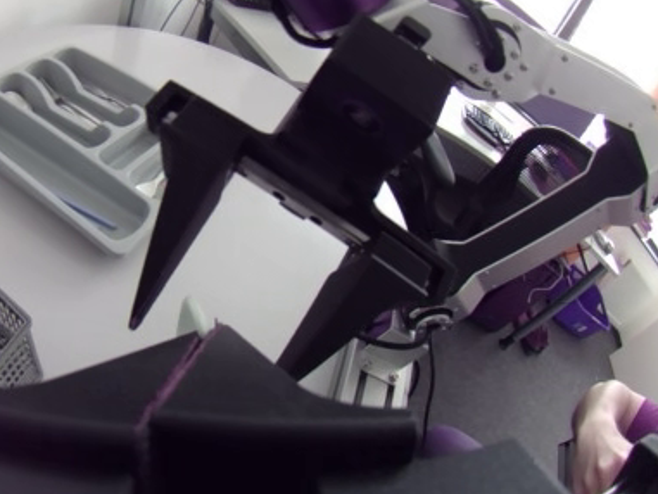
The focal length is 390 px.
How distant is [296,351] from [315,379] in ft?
0.972

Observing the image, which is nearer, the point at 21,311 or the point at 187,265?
the point at 21,311

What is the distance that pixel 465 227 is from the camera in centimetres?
104.7

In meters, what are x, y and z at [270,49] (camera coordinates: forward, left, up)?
(0.963, 0.135, 0.537)

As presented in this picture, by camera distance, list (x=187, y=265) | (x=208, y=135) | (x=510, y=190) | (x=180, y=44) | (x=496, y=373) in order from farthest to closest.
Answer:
(x=496, y=373)
(x=510, y=190)
(x=180, y=44)
(x=187, y=265)
(x=208, y=135)

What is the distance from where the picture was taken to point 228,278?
0.456m

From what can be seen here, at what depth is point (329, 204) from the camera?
6.60 inches

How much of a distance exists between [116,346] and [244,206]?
27.5 cm

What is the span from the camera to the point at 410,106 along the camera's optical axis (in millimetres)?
121

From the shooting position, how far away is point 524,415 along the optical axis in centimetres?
170.9

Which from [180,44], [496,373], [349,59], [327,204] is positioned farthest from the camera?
[496,373]

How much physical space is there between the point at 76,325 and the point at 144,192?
0.664 feet

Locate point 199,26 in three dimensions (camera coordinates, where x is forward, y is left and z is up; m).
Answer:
(1.283, 0.455, 0.858)

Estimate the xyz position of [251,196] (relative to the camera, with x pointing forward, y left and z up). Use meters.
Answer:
(0.563, 0.113, 0.075)

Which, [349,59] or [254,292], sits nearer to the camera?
[349,59]

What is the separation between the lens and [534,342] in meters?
1.992

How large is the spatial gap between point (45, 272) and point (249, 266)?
246 millimetres

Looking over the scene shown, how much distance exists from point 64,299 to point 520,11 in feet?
6.126

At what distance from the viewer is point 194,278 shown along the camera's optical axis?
0.432 m

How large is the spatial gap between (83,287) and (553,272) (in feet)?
5.641

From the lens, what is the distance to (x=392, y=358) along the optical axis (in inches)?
16.52

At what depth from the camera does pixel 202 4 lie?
1250mm

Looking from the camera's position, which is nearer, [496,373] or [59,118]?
[59,118]
